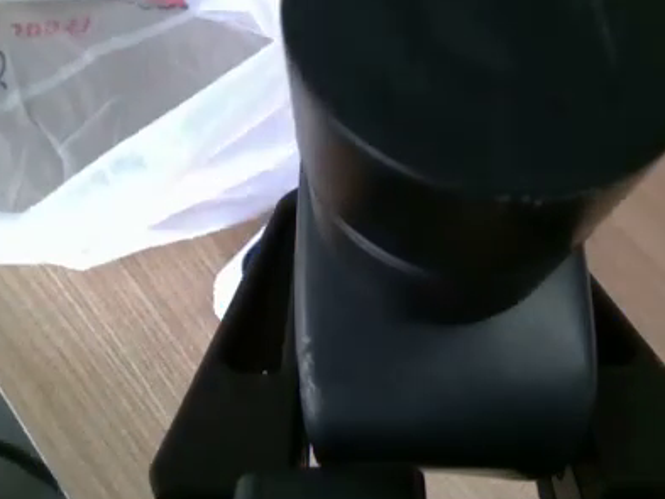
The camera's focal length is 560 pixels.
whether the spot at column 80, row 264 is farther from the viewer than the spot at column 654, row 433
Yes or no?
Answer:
yes
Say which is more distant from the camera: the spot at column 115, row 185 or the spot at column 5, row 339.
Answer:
the spot at column 5, row 339
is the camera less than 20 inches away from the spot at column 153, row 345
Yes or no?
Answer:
yes
